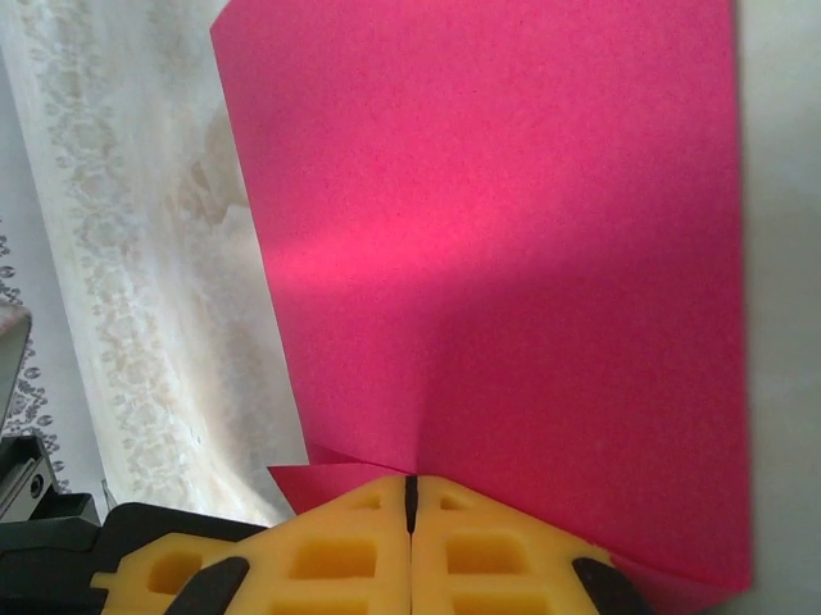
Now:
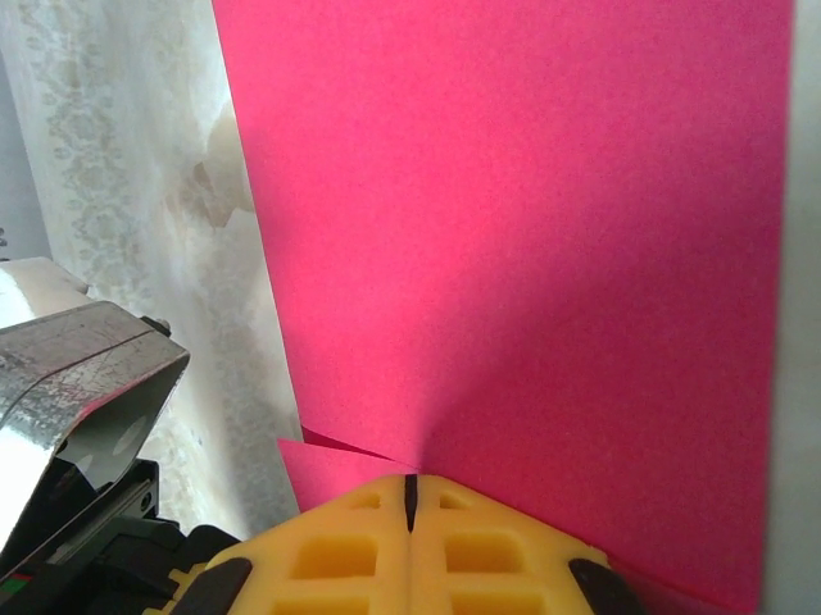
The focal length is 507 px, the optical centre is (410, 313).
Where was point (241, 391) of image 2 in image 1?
[242, 397]
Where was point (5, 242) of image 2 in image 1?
[8, 250]
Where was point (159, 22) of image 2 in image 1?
[159, 32]
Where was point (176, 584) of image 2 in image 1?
moved
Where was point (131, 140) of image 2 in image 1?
[132, 148]
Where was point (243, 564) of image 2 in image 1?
on the gripper
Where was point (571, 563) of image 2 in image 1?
on the gripper
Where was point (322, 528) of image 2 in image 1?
on the gripper
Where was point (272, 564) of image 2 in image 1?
on the gripper
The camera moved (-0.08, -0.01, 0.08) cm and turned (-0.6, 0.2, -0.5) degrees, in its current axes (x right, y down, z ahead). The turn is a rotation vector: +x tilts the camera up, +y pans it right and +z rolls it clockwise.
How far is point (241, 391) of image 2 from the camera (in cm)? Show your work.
Same point in image 1: (242, 397)
Lens distortion: small
With the camera's turn undone = (242, 397) rotated by (0.6, -0.2, 0.5) degrees = (240, 390)
Disparity in x = 240 - 241 = -1 px, too small to triangulate
Estimated depth ≈ 16.5 cm
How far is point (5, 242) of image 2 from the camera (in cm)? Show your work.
Same point in image 1: (8, 250)
Lens distortion: small
With the camera's turn undone = (8, 250) rotated by (0.6, -0.2, 0.5) degrees = (5, 241)
Disparity in y = 241 - 242 = -1 px, too small to triangulate
Estimated depth ≈ 55.0 cm
